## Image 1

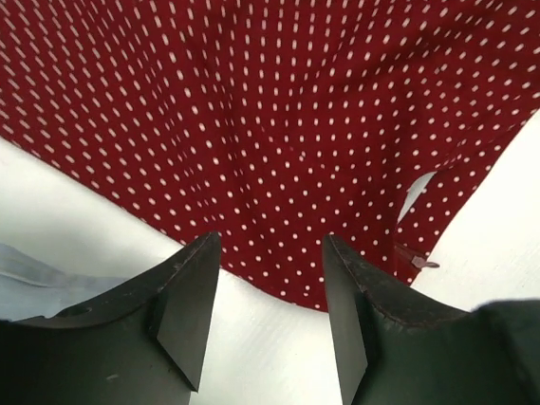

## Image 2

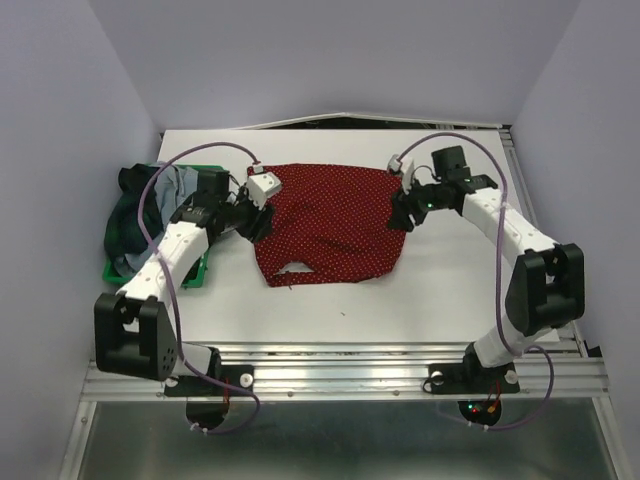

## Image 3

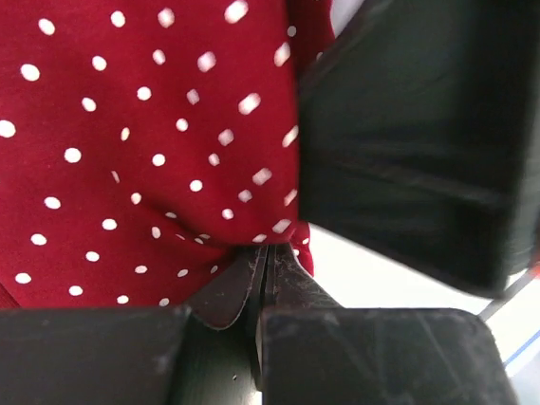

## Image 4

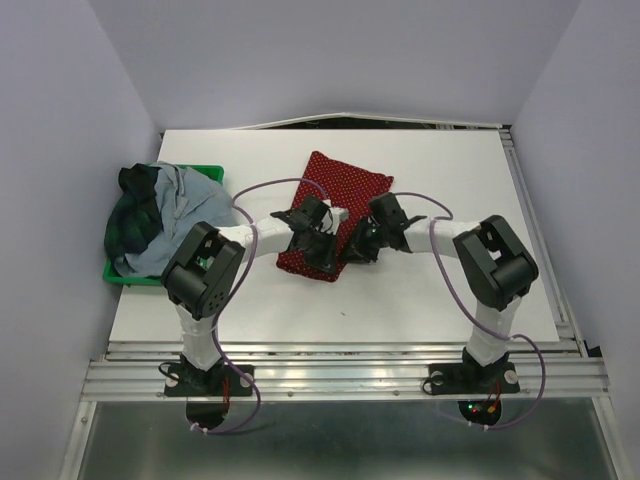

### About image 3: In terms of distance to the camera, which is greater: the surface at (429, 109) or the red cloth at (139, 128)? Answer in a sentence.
Ranking the surface at (429, 109) and the red cloth at (139, 128) by depth, the farther comes out as the red cloth at (139, 128).

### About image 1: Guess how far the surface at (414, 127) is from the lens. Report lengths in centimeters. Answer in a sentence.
The surface at (414, 127) has a depth from the camera of 27.2 centimeters.

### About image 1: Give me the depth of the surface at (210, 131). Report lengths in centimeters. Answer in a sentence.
The surface at (210, 131) lies at roughly 28.4 centimeters from the camera.

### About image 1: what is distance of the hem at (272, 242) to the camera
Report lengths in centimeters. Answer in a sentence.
Along the camera's viewing axis, the hem at (272, 242) is 27.7 centimeters out.

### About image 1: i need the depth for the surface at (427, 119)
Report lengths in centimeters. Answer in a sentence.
The estimated depth of the surface at (427, 119) from the camera is 27.1 centimeters.

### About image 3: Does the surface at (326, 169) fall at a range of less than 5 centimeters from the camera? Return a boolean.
False

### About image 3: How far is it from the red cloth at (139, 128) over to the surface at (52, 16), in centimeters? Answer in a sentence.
As the crow flies, the red cloth at (139, 128) to the surface at (52, 16) is 3.6 centimeters.

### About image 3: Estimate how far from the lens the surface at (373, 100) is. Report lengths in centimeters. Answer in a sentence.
Seen from the camera, the surface at (373, 100) lies at a depth of 8.2 centimeters.

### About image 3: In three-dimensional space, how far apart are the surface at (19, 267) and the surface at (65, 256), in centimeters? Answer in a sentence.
The direct distance between the surface at (19, 267) and the surface at (65, 256) works out to 1.5 centimeters.

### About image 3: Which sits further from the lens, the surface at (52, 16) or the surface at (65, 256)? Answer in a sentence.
Comparing how far the surface at (65, 256) and the surface at (52, 16) are from the camera, the farther is the surface at (65, 256).

